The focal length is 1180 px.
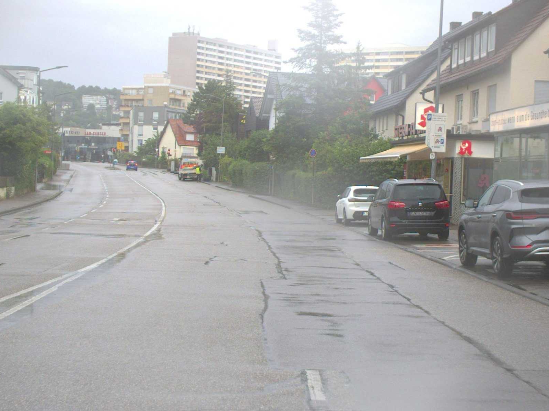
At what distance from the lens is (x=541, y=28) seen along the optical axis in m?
44.6

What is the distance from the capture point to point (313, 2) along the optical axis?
79879mm

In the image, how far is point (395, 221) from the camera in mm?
33301

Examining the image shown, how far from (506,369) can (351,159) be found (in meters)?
50.1

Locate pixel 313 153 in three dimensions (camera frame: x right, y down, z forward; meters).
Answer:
(2.46, -3.31, 75.17)

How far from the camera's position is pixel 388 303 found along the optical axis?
1534 centimetres

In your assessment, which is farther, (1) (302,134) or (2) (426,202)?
(1) (302,134)

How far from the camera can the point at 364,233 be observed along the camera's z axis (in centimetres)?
3589

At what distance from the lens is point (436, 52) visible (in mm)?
68199

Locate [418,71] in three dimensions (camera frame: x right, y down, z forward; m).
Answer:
(8.32, -7.74, 68.25)

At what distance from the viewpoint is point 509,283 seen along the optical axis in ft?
63.4

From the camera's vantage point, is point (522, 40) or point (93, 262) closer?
point (93, 262)

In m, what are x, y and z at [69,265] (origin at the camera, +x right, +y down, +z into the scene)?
(-3.63, 1.07, 20.79)

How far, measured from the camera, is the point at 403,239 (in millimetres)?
32299

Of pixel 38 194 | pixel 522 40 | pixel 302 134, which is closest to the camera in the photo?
pixel 522 40

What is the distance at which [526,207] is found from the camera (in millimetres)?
19610

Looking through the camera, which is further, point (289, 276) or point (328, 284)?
point (289, 276)

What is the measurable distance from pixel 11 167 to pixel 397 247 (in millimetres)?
42271

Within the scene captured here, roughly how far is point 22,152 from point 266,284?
170 feet

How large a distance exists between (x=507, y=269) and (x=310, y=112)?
59044mm

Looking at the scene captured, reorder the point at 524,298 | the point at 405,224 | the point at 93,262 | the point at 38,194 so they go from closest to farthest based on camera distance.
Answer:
the point at 524,298, the point at 93,262, the point at 405,224, the point at 38,194

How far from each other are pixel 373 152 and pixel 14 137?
828 inches

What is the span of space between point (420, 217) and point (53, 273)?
1551 cm
